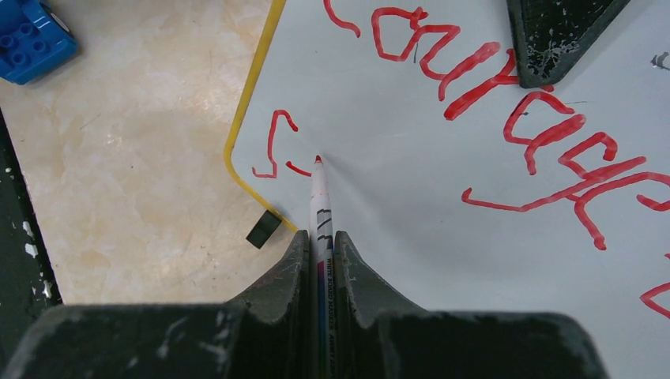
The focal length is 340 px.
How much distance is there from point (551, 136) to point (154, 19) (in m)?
0.299

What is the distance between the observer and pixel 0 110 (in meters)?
0.263

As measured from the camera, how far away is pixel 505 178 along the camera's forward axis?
0.147 m

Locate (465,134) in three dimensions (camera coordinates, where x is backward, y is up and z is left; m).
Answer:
(-0.146, 0.025, -0.056)

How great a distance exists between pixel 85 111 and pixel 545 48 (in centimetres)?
30.8

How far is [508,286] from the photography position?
0.580 ft

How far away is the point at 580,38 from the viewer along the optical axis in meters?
0.105

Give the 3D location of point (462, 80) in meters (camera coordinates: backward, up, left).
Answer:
(-0.135, 0.044, -0.050)

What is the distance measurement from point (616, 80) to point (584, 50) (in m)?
0.017

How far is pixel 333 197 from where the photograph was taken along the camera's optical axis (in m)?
0.206

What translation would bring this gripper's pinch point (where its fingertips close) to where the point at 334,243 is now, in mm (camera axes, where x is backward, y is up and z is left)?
(27, 2, -4)

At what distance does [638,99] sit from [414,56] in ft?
0.254

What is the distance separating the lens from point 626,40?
10.6 centimetres

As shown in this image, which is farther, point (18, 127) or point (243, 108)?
point (18, 127)

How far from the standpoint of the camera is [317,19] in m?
0.151

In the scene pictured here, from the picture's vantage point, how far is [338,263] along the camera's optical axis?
103mm

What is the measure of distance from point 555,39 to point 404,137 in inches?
2.71

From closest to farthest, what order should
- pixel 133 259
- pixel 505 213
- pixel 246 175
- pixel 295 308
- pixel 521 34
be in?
pixel 295 308, pixel 521 34, pixel 505 213, pixel 246 175, pixel 133 259

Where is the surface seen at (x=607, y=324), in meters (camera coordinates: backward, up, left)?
(-0.160, -0.063, -0.129)

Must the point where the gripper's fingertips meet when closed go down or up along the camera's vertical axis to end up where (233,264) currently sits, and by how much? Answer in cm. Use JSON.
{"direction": "down", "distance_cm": 3.5}

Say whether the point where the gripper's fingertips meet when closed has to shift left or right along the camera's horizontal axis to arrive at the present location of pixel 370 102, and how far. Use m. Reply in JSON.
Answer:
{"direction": "right", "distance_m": 0.021}

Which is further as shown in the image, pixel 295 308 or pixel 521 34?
pixel 521 34

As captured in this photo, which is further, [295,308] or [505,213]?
[505,213]

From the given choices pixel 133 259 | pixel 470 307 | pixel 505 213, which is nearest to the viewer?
pixel 505 213

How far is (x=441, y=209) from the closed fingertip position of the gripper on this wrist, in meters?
0.063

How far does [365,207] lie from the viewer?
197 millimetres

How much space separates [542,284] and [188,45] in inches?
11.69
